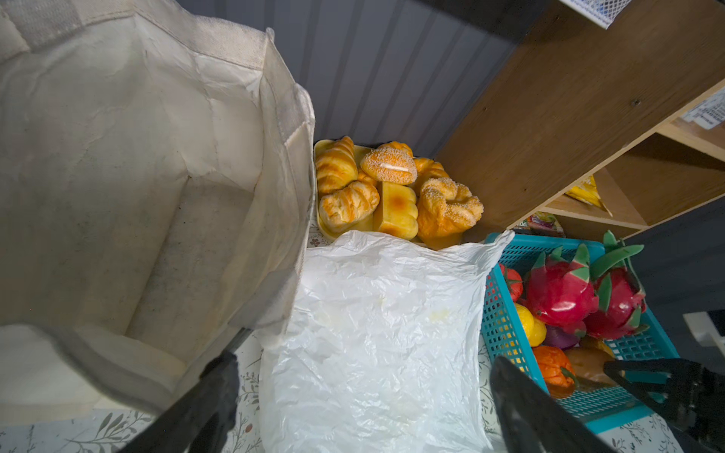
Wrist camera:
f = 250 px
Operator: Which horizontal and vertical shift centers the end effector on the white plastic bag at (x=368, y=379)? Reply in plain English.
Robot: To center the white plastic bag at (x=368, y=379) on the tool axis, the gripper moves 0.009 m right and 0.194 m down.
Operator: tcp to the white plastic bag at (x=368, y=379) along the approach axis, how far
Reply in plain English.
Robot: The fingertips would come level with the white plastic bag at (x=368, y=379) after a forward move of 0.129 m.
